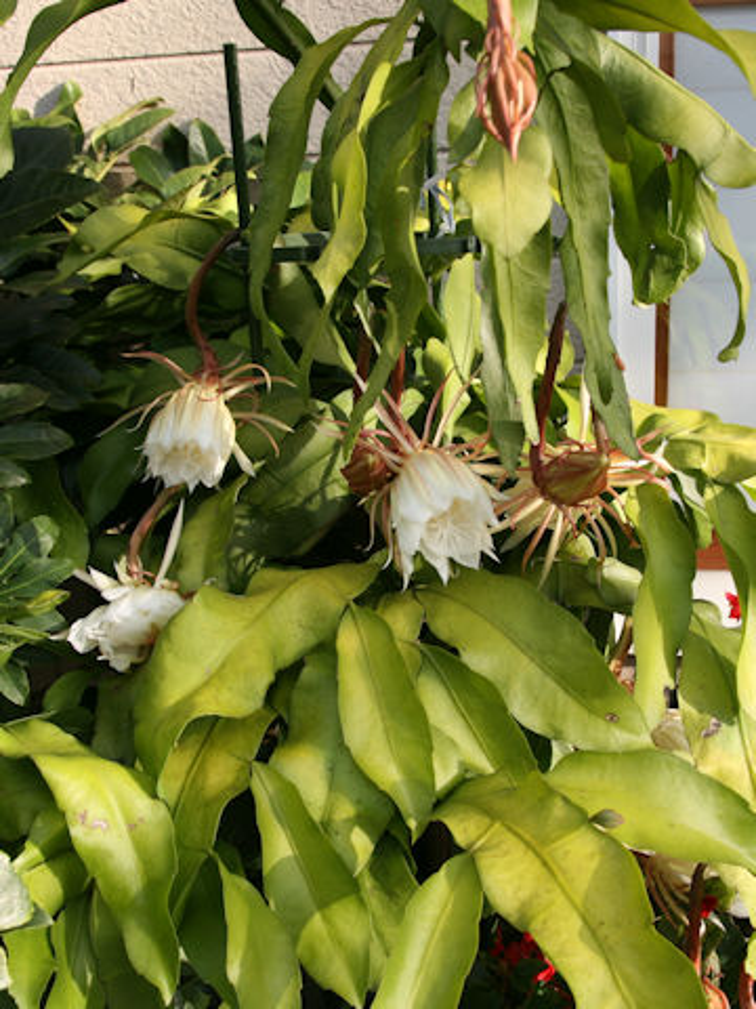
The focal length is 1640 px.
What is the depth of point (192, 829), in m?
1.189
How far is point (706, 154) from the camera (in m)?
1.169
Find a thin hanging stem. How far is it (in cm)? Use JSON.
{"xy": [194, 303], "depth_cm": 131.9}
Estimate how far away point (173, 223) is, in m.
1.420
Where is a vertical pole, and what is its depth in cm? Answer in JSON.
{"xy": [236, 133], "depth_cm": 137.5}
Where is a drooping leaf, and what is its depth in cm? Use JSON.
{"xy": [236, 648], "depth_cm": 121.1}
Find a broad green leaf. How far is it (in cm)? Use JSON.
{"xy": [586, 240], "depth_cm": 114.0}
